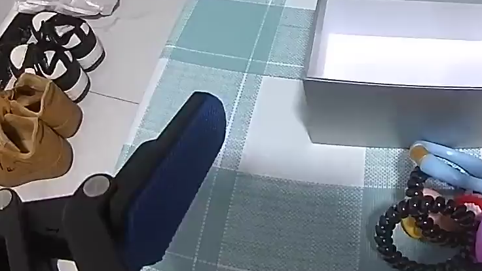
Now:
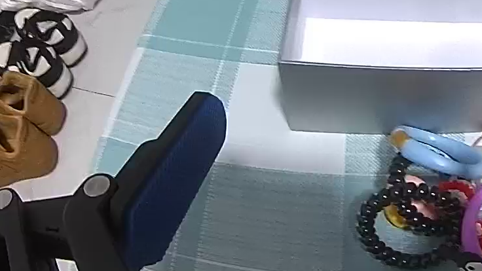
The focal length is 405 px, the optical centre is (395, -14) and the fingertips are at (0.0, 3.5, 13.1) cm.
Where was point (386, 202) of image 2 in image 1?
[404, 214]
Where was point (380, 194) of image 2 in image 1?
[399, 206]
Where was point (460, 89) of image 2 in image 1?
[476, 106]
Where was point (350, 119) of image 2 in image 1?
[370, 133]
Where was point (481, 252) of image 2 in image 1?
out of view
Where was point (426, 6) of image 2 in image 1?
[445, 24]
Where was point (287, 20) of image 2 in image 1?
[311, 36]
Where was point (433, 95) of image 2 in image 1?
[451, 112]
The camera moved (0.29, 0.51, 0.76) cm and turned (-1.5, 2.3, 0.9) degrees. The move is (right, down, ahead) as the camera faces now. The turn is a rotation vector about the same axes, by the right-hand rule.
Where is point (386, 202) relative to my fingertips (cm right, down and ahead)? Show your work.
In image 1: (404, 214)
Lens distortion: too large to triangulate
Depth ≈ 17.0 cm
Right of the camera ≈ -0.5 cm
Down from the camera ≈ 10.1 cm
From the fingertips = (right, down, depth) − fingertips = (-0.5, 10.1, 17.0) − (0.0, 3.5, 13.1) = (-0.5, 6.6, 3.9) cm
Between the fingers? no
